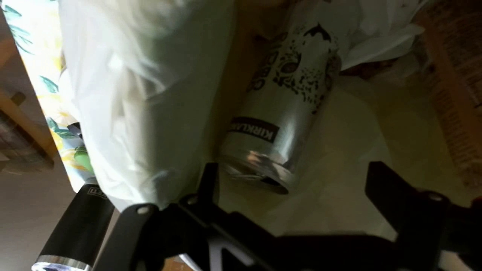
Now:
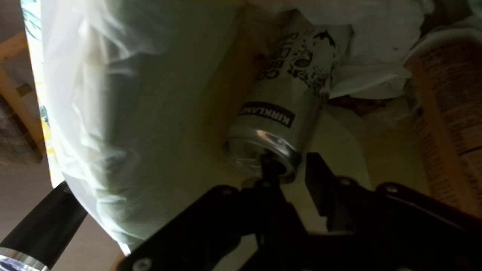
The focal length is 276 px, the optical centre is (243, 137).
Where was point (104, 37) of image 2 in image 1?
[141, 77]
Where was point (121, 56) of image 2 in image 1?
[157, 90]
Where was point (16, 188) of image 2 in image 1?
[36, 195]
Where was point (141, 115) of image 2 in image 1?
[177, 134]
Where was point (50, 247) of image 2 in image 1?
[88, 247]
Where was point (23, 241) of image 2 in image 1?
[62, 246]
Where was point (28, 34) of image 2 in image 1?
[20, 48]
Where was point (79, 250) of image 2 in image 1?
hidden
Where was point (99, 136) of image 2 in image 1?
[145, 163]
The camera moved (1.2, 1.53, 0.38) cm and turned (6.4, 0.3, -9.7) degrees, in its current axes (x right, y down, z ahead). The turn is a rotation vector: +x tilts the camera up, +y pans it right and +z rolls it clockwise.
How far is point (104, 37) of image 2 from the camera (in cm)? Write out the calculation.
Match in image 1: (141, 77)
Lens distortion: small
With the camera's turn undone = (141, 77) rotated by (-6.4, -0.3, 9.7) degrees = (150, 92)
Shift in y = 92 - 37 = 55 px
Pixels from centre = 92 - 137 = -45 px
Depth = (focal length * move down - pixels from centre * move ahead) / shift = (276 * 1.53 - (-45) * 0.38) / 55 = (422.28 - (-17.1)) / 55 = 439.38 / 55 = 8.0 cm
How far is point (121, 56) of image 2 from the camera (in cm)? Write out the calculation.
Match in image 1: (157, 90)
Lens distortion: small
With the camera's turn undone = (157, 90) rotated by (-6.4, -0.3, 9.7) degrees = (163, 107)
Shift in y = 107 - 56 = 51 px
Pixels from centre = 107 - 137 = -30 px
Depth = (focal length * move down - pixels from centre * move ahead) / shift = (276 * 1.53 - (-30) * 0.38) / 51 = (422.28 - (-11.4)) / 51 = 433.68 / 51 = 8.5 cm
